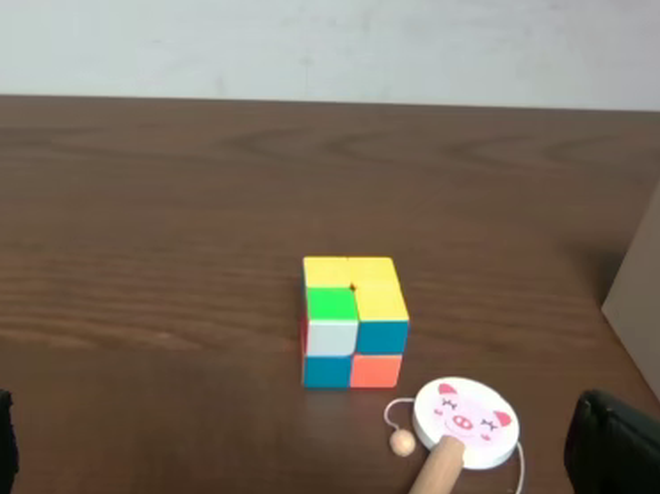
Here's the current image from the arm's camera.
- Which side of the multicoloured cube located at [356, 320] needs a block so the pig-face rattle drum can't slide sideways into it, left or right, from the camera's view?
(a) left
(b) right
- b
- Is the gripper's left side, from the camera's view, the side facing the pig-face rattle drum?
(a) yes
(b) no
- b
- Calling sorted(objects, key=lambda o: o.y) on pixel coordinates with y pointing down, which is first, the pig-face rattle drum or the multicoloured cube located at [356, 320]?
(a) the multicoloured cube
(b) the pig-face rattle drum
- a
